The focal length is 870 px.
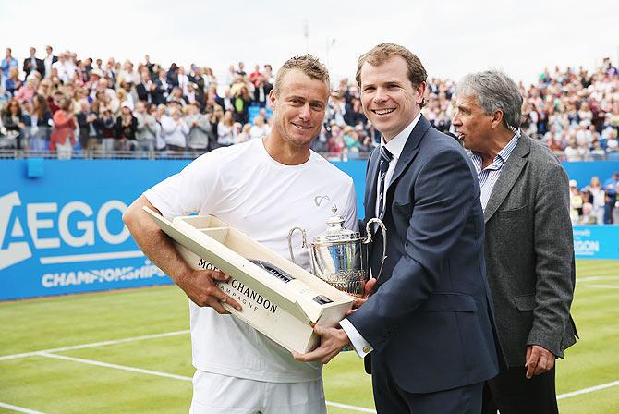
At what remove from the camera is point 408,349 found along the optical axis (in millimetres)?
3229

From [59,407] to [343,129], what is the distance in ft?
52.8

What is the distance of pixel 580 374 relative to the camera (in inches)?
328

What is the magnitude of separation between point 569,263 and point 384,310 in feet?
4.23

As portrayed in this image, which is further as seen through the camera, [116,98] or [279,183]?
[116,98]

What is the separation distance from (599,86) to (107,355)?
2626 cm

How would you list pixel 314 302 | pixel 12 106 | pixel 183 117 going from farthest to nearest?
pixel 183 117 → pixel 12 106 → pixel 314 302

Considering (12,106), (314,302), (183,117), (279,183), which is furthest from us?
(183,117)

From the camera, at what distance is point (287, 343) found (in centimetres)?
319

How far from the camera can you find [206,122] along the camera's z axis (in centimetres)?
1853

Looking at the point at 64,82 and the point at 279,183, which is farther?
the point at 64,82

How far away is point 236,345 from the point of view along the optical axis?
11.6 feet

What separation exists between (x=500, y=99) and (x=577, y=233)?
19685 millimetres

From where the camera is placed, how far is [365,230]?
361cm

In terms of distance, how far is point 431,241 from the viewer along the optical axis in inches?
121

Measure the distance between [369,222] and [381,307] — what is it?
0.37 meters

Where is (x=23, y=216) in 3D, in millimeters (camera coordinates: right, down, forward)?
(-4733, 161, 14391)

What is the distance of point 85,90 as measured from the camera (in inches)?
683

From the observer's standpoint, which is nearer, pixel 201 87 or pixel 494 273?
pixel 494 273

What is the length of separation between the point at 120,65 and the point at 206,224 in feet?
54.0

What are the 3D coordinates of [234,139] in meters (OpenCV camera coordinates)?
(-1.65, -1.49, 19.09)

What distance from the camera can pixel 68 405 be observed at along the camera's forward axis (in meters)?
7.49

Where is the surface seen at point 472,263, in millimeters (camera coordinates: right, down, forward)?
(603, 210, 3217)
